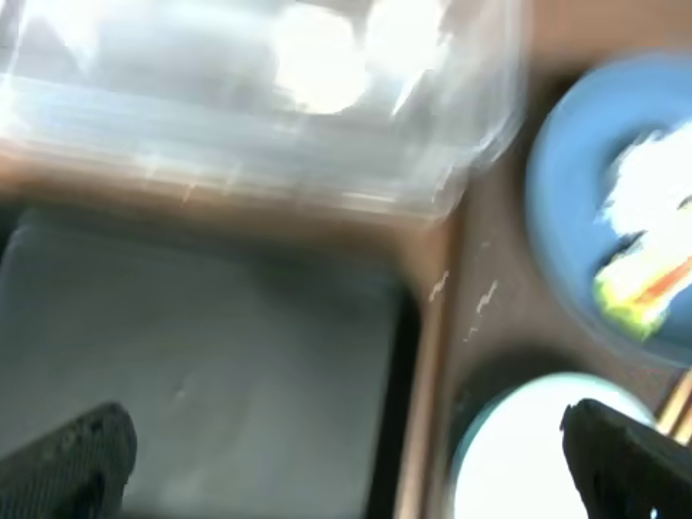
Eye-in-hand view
### Do you have the black tray in sight?
Yep.

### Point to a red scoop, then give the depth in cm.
There isn't a red scoop in this view.

### distance from camera to the surface at (182, 310)?
29.2 centimeters.

### what's the real distance the surface at (401, 257) to the bowl at (531, 447)
14.3 centimeters.

### Find a plate and give the pixel.
(578, 185)

### At which pixel can you see any tub, and how far away, in cm?
(212, 100), 31.8 centimeters

